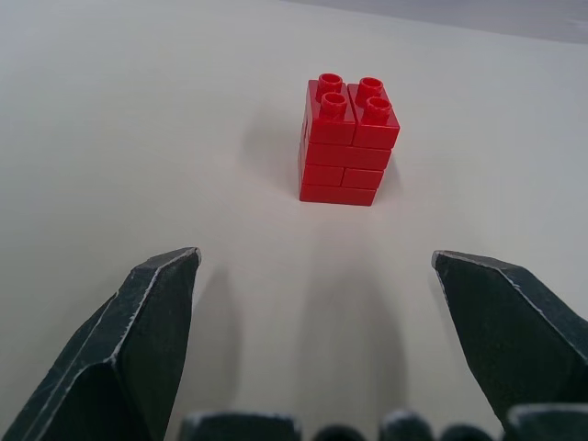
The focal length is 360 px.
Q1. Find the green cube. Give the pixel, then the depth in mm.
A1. I can't answer that: there isn't a green cube in the photo.

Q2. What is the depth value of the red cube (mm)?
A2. 131 millimeters

